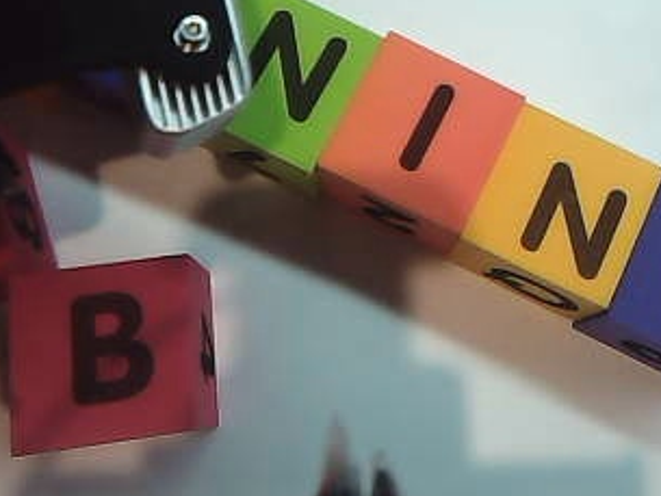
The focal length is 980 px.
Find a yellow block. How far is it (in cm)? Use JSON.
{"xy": [564, 202], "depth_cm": 30.8}
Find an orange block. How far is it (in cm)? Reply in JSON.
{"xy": [410, 157], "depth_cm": 30.7}
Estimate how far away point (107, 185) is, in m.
0.344
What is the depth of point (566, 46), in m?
0.376
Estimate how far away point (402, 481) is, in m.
0.328
